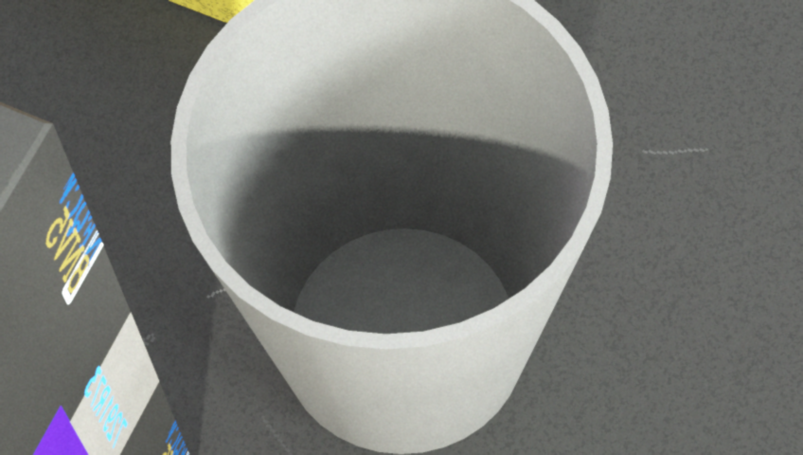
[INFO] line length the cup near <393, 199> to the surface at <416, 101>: 0.041 metres
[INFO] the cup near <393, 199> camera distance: 0.456 metres
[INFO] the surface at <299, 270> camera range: 0.455 metres
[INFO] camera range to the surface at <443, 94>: 0.416 metres
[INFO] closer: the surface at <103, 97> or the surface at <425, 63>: the surface at <425, 63>
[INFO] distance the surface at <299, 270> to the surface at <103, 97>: 0.078 metres
